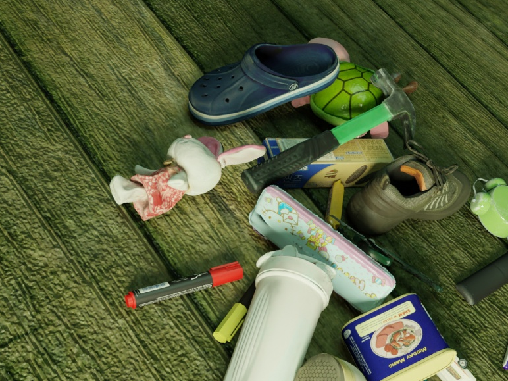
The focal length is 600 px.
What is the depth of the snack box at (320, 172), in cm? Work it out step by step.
Edge pixels: (258, 160), (392, 160)
Physical size parallel to the image plane ≈ 20.6 cm
Size in pixels = 392 - 258 = 134 px
Depth = focal length * physical size / size in pixels = 600 * 20.6 / 134 = 92.2 cm
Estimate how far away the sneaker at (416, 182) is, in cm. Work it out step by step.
Edge pixels: (359, 231), (432, 161)
Physical size parallel to the image plane ≈ 15.5 cm
Size in pixels = sqrt((432 - 359)^2 + (231 - 161)^2) = 101 px
Depth = focal length * physical size / size in pixels = 600 * 15.5 / 101 = 92.1 cm
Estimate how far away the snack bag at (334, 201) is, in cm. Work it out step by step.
Edge pixels: (339, 179), (331, 227)
Physical size parallel to the image plane ≈ 7.1 cm
Size in pixels = sqrt((339 - 331)^2 + (227 - 179)^2) = 49 px
Depth = focal length * physical size / size in pixels = 600 * 7.1 / 49 = 86.9 cm
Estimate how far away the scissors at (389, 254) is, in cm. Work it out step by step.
Edge pixels: (338, 222), (442, 291)
Physical size parallel to the image plane ≈ 16.7 cm
Size in pixels = sqrt((442 - 338)^2 + (291 - 222)^2) = 125 px
Depth = focal length * physical size / size in pixels = 600 * 16.7 / 125 = 80.2 cm
